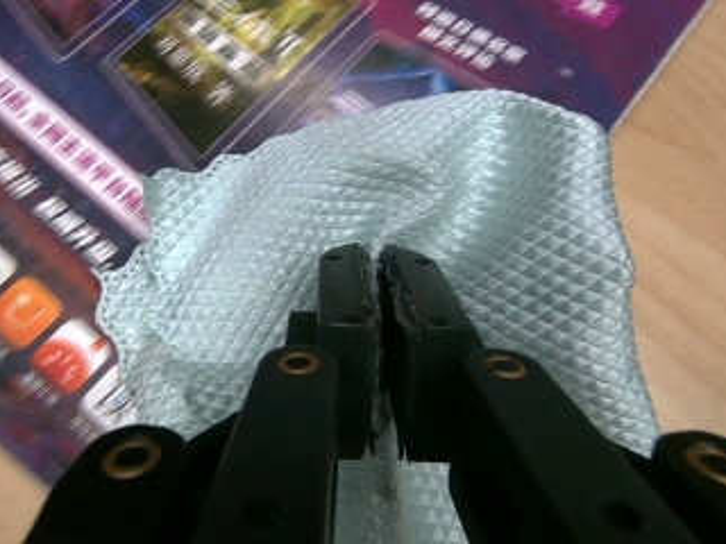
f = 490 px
The vector from the cloth at 488,205 to the spot at 649,248 has a length of 2.4 inches.
The distance between the lens and the cloth at 488,205 is 4.3 inches.
Along the camera's viewing axis, the spot at 345,75 is 5.4 inches out.
The picture puts the spot at 357,431 at a depth of 3.0 inches.
Of the spot at 296,53 and the spot at 352,168, the lower depth value goes to the spot at 352,168.
The spot at 649,248 sits 5.5 inches from the camera.
Measured from the camera, the spot at 112,82 is 5.0 inches away.
The distance between the lens and the spot at 361,202 is 4.2 inches.
